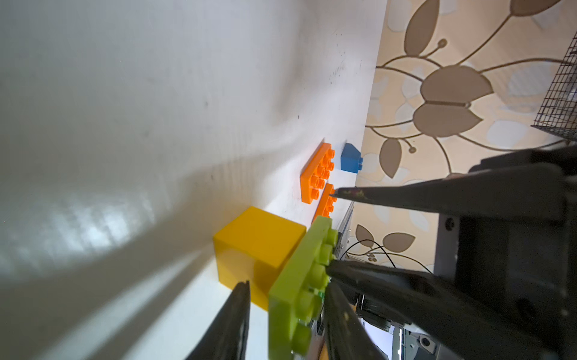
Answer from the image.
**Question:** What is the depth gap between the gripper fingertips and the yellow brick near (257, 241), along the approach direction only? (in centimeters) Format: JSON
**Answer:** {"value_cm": 1.1}

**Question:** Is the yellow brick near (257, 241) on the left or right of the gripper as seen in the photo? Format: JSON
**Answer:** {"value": "left"}

